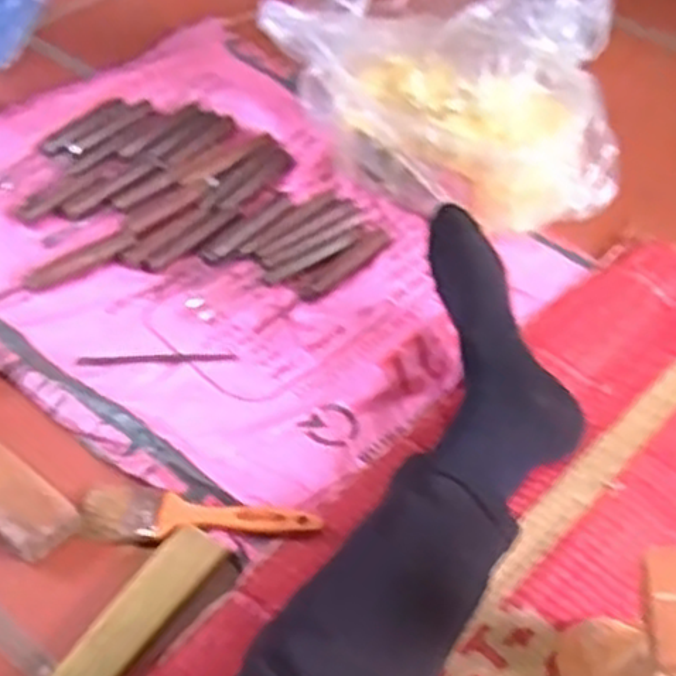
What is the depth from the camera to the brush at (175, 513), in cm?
72.2
